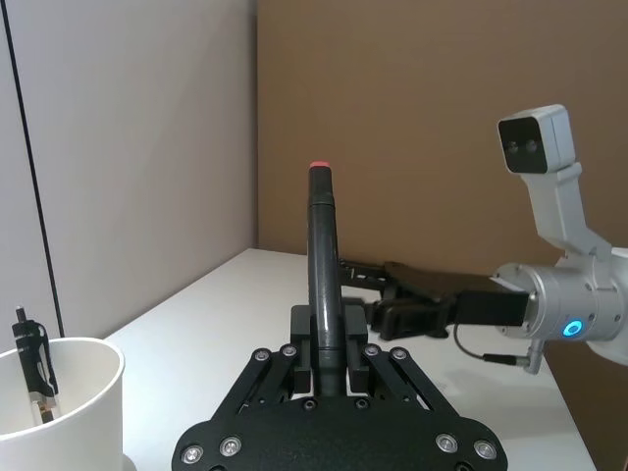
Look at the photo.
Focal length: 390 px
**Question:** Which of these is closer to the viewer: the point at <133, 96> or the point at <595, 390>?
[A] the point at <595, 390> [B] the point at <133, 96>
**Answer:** B

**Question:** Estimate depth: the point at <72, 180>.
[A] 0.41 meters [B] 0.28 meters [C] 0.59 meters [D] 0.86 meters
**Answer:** A

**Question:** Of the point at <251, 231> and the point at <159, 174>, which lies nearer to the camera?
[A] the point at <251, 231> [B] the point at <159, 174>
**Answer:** B

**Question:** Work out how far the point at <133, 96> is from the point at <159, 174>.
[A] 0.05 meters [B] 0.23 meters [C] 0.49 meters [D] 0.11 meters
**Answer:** D

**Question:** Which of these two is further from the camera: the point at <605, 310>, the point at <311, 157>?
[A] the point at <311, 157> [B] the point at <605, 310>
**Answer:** A

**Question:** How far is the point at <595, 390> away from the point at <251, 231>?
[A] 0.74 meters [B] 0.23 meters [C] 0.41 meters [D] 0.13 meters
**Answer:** A

